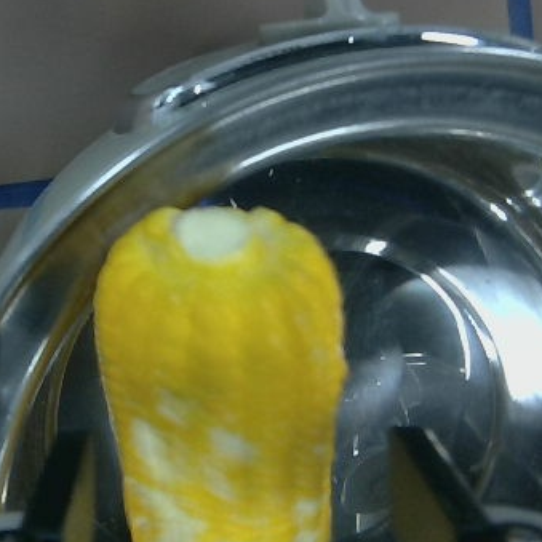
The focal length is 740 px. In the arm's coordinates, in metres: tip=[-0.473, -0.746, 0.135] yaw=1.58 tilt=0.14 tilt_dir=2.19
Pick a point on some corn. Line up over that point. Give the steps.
Corn: at (216, 299)
Spot straight below the gripper: (237, 465)
Gap right in the image ≈ -0.006 m
Gap up in the image ≈ 0.038 m
Image right, in the arm's axes = (cos(yaw), sin(yaw)) = (cos(1.58), sin(1.58)) = (-0.009, 1.000)
Image up, in the arm's axes = (-sin(yaw), cos(yaw)) = (-1.000, -0.009)
Move = gap right × image right + gap up × image up = -0.006 × (-0.009, 1.000) + 0.038 × (-1.000, -0.009) = (-0.038, -0.006) m
New position = tip + move = (-0.473, -0.746) + (-0.038, -0.006) = (-0.511, -0.752) m
Distance to move = √((-0.038)² + (-0.006)²) = 0.038 m
Lined up already (within 0.02 m)? 0.038 ≥ 0.02, so no
